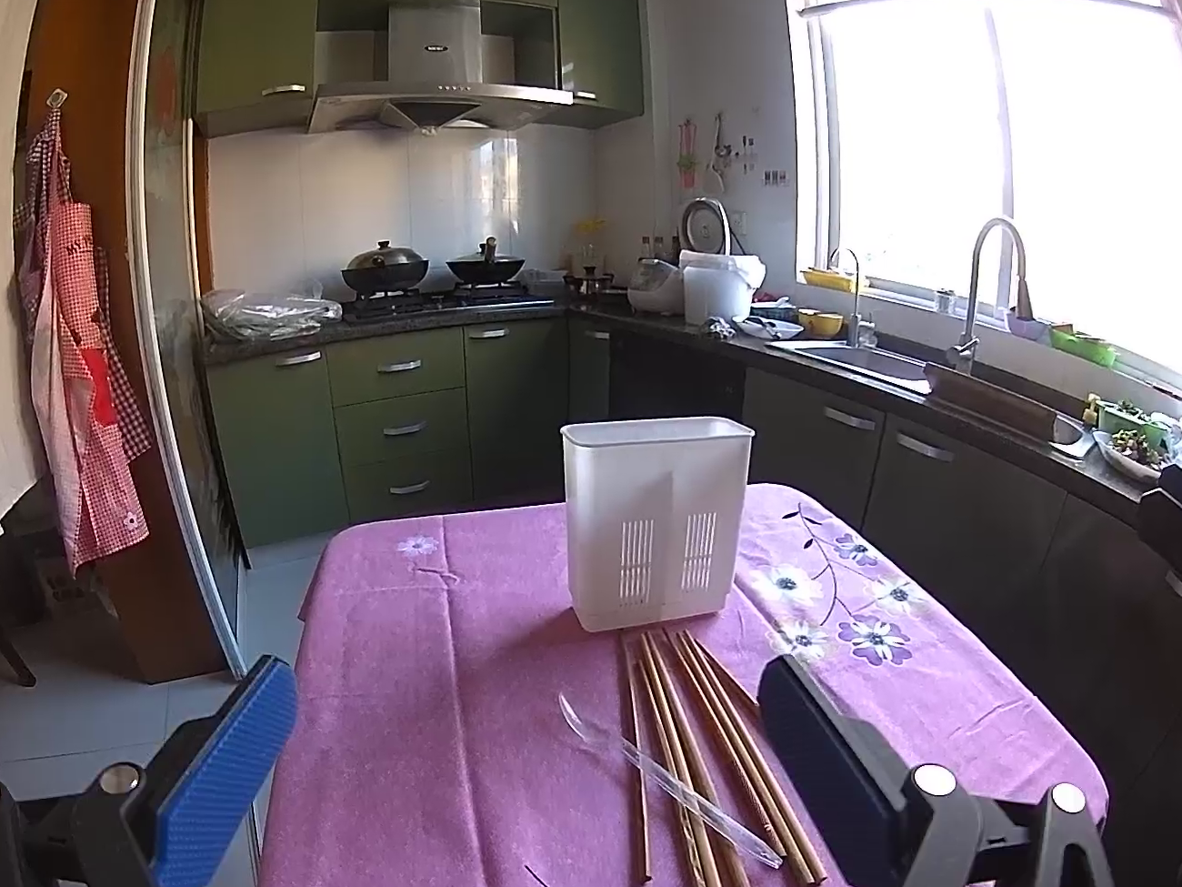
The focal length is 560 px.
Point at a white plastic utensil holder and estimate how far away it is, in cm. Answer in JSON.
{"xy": [656, 525], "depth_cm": 40.7}
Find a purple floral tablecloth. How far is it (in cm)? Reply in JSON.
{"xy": [443, 730], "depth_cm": 35.8}
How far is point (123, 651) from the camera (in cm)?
138.8
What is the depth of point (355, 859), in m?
0.262
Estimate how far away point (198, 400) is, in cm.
150.3
